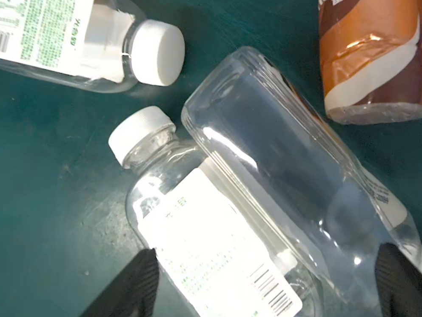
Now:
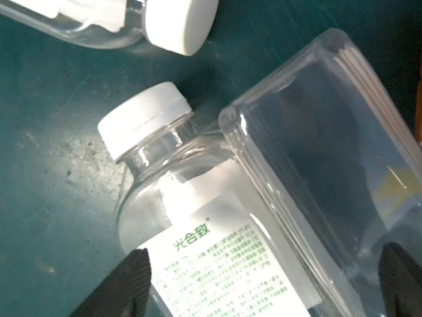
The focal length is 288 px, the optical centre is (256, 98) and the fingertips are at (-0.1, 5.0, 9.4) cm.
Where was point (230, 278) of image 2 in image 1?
[208, 237]
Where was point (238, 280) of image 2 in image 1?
[214, 238]
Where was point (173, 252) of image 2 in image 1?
[165, 221]
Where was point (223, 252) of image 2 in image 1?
[200, 217]
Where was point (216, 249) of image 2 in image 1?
[195, 216]
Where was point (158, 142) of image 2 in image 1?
[148, 145]
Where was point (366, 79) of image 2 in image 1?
[265, 74]
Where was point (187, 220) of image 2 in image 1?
[173, 197]
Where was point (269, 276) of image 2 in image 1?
[234, 230]
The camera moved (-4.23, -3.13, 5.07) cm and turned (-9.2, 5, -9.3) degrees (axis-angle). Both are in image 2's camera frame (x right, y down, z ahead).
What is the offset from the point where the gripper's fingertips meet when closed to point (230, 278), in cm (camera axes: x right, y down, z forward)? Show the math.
Same point in image 1: (208, 237)
Lens distortion: small
Without the rotation = (208, 237) rotated by (9.2, -5, 9.3) degrees = (168, 175)
Parallax in y = 175 - 278 = -103 px
Pixels from centre = 175 - 98 = 77 px
Depth = (focal length * move down - pixels from centre * move ahead) / parallax = (288 * (-3.13) - 77 * 5.07) / (-103) = (-901.44 - 390.39) / (-103) = -1291.83 / (-103) = 12.5 cm
Right of the camera ≈ -1.1 cm
Down from the camera ≈ 7.3 cm
From the fingertips = (right, down, depth) - fingertips = (-1.1, 7.3, 12.5) - (-0.1, 5.0, 9.4) = (-1.0, 2.3, 3.1) cm
If I closed now, would that point be between the fingertips? no
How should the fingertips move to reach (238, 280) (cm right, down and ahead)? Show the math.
Same point in image 1: (214, 238)
Lens distortion: small
Without the rotation = (214, 238) rotated by (9.2, -5, 9.3) degrees = (174, 177)
Parallax in y = 177 - 280 = -103 px
Pixels from centre = 177 - 98 = 79 px
Depth = (focal length * move down - pixels from centre * move ahead) / parallax = (288 * (-3.13) - 79 * 5.07) / (-103) = (-901.44 - 400.53) / (-103) = -1301.97 / (-103) = 12.6 cm
Right of the camera ≈ -0.8 cm
Down from the camera ≈ 7.5 cm
From the fingertips = (right, down, depth) - fingertips = (-0.8, 7.5, 12.6) - (-0.1, 5.0, 9.4) = (-0.7, 2.5, 3.2) cm
If I closed now, would that point be between the fingertips? no
